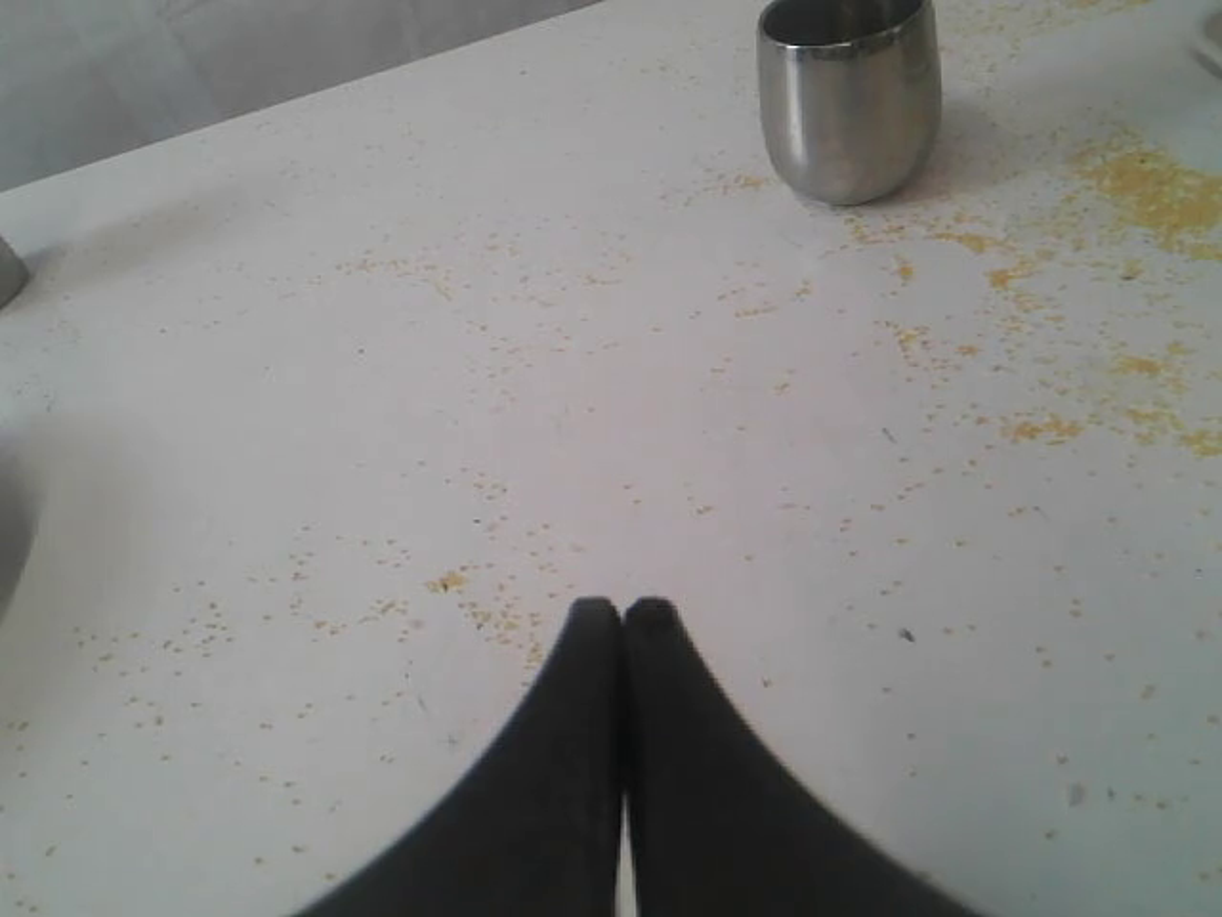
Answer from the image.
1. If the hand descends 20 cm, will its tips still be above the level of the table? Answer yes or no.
no
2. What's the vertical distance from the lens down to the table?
22.7 cm
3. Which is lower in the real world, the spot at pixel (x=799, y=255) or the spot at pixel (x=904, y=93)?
the spot at pixel (x=799, y=255)
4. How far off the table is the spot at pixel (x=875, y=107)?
4.9 cm
